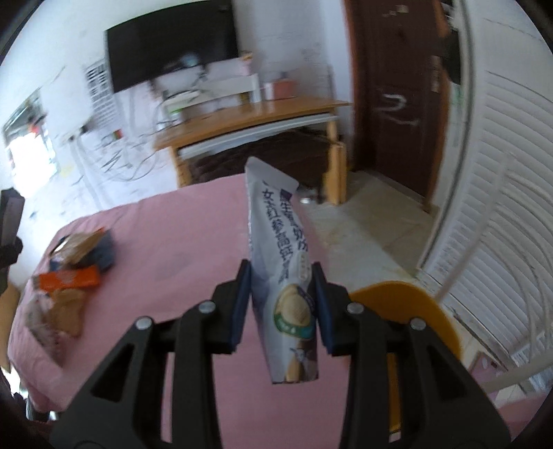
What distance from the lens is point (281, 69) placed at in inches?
57.02

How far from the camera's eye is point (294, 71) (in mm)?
1504

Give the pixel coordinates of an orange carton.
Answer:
(69, 279)

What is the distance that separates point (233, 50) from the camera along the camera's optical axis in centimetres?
117.2

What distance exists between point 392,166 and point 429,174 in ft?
1.211

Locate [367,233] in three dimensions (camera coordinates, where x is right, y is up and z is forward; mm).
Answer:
(555, -94, 1278)

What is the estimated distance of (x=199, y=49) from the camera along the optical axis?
1063 mm

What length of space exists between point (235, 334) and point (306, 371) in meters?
0.036

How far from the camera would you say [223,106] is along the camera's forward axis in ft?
4.660

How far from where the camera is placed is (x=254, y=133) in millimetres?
1002

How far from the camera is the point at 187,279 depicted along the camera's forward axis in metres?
0.200

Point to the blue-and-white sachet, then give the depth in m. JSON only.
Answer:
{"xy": [280, 262], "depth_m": 0.102}

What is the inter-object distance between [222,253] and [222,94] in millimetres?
1508

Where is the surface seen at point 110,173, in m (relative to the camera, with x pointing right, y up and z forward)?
(-1.310, 0.346, 1.227)

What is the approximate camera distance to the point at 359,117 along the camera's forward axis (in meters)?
1.649

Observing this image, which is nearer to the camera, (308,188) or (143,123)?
(143,123)

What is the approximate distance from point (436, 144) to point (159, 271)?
1581mm

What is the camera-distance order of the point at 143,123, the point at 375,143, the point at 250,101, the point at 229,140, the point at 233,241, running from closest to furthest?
1. the point at 233,241
2. the point at 229,140
3. the point at 143,123
4. the point at 250,101
5. the point at 375,143

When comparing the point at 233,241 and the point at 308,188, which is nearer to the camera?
the point at 233,241
